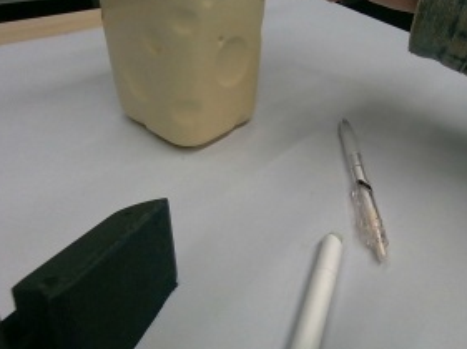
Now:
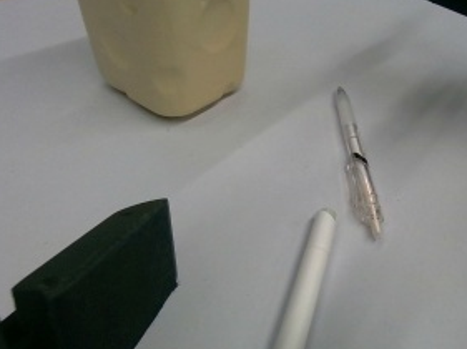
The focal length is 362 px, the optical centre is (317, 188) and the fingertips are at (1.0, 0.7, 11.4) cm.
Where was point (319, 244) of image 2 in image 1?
[327, 266]
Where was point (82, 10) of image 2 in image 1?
[110, 49]
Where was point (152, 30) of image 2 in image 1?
[173, 67]
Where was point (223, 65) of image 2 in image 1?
[235, 99]
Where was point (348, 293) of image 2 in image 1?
[356, 312]
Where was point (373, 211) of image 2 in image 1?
[378, 235]
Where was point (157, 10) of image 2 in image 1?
[178, 50]
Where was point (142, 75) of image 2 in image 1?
[160, 107]
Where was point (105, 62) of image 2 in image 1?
[126, 95]
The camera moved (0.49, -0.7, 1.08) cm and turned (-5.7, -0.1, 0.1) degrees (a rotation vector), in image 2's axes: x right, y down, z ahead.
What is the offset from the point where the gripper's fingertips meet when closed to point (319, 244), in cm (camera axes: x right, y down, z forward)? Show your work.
In image 1: (327, 266)
Lens distortion: small
Without the rotation = (327, 266) rotated by (5.7, 0.1, -0.1) degrees = (328, 229)
Shift in y = 229 − 244 = -15 px
Pixels from centre = 229 − 188 = 41 px
Depth = (focal length × move down − pixels from centre × move ahead) ÷ shift = (362 × (-0.7) − 41 × 1.08) ÷ (-15) = (-253.4 − 44.28) ÷ (-15) = -297.68 ÷ (-15) = 19.8 cm
Right of the camera = (x − centre x) × depth ÷ focal length = (319 − 317) × 19.8 ÷ 362 = 0.1 cm
Down from the camera = (y − centre y) × depth ÷ focal length = (244 − 188) × 19.8 ÷ 362 = 3.1 cm
From the fingertips = (right, down, depth) − fingertips = (0.1, 3.1, 19.8) − (1.0, 0.7, 11.4) = (-0.9, 2.4, 8.4) cm
Between the fingers? no
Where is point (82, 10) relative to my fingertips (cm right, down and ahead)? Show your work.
In image 1: (110, 49)
Lens distortion: small
Without the rotation = (110, 49) rotated by (5.7, 0.1, -0.1) degrees = (101, 6)
Shift in x = 101 − 82 = 19 px
Pixels from centre = 101 − 317 = -216 px
Depth = (focal length × move right − pixels from centre × move ahead) ÷ shift = (362 × 0.49 − (-216) × 1.08) ÷ 19 = (177.38 − (-233.28)) ÷ 19 = 410.66 ÷ 19 = 21.6 cm
Right of the camera ≈ -14.2 cm
Down from the camera ≈ -10.7 cm
From the fingertips = (right, down, depth) − fingertips = (-14.2, -10.7, 21.6) − (1.0, 0.7, 11.4) = (-15.2, -11.4, 10.2) cm
Between the fingers? no
